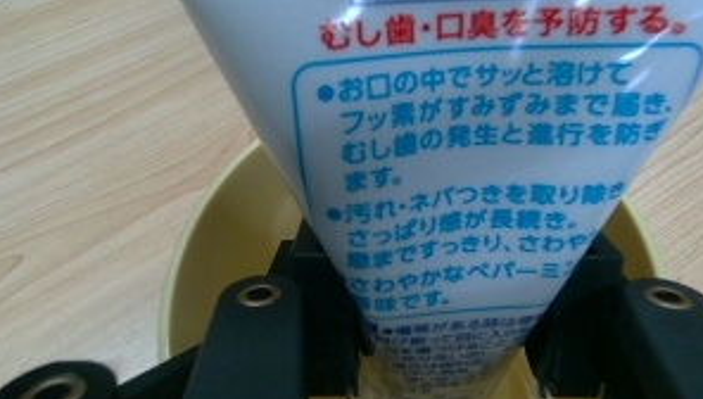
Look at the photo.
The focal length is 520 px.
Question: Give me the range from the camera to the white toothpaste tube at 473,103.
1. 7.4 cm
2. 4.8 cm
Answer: 2

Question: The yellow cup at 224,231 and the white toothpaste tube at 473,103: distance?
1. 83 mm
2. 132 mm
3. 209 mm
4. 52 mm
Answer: 4

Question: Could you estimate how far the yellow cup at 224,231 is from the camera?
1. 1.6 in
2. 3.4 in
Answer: 2

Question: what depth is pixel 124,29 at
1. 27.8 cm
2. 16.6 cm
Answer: 1

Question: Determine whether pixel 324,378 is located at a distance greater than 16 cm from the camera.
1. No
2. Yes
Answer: 1

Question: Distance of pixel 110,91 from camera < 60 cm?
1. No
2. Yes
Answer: 2

